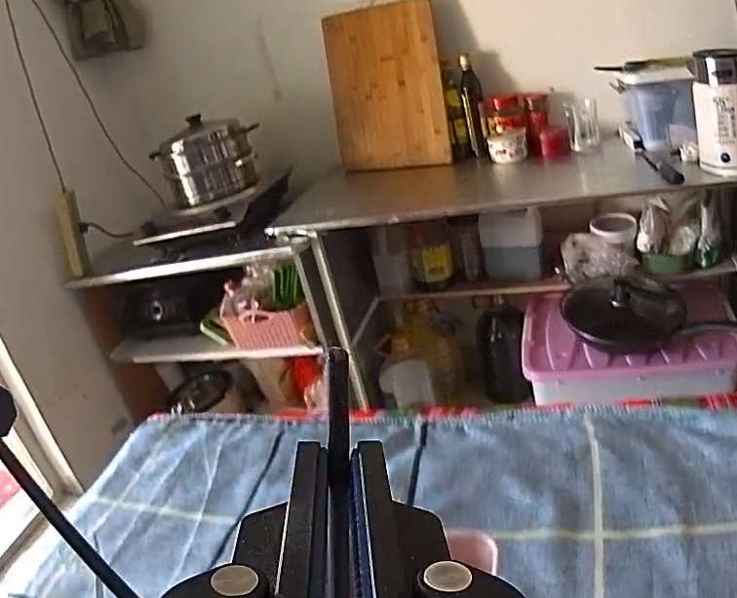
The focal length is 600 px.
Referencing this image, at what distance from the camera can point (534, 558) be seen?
42.8 centimetres

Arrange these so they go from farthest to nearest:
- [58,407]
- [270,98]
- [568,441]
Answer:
[270,98] → [58,407] → [568,441]

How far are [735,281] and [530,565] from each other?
4.180 ft

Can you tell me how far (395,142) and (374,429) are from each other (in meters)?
1.087

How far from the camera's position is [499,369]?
1700 millimetres

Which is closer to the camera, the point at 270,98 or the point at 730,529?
the point at 730,529

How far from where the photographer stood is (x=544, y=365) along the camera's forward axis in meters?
1.337

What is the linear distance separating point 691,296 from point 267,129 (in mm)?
1262

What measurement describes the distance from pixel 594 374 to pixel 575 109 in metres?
0.663

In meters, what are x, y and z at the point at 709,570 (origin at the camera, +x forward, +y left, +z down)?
(0.364, -0.259, 0.201)

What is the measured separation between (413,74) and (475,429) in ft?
3.709

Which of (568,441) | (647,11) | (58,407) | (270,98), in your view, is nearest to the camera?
(568,441)

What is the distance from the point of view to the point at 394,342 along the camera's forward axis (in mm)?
1603

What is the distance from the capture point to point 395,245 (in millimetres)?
1612

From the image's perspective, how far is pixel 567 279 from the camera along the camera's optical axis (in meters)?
1.482

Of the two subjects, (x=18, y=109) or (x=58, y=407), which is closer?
(x=18, y=109)

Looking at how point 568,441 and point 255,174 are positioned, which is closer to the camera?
point 568,441

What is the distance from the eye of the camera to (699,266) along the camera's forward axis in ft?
4.499

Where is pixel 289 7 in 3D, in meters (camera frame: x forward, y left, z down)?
(1.527, 0.212, -0.817)

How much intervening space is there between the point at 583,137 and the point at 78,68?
1435 millimetres

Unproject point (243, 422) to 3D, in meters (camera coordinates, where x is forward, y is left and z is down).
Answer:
(0.697, 0.149, 0.147)

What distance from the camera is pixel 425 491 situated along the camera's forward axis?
0.527 metres

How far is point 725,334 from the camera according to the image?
1.210 meters
